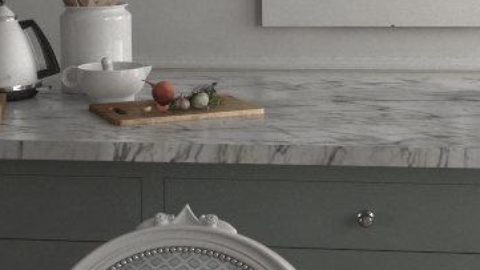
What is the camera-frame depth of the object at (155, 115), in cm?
254.8
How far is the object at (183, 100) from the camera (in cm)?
251.0
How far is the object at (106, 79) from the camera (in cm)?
270.8
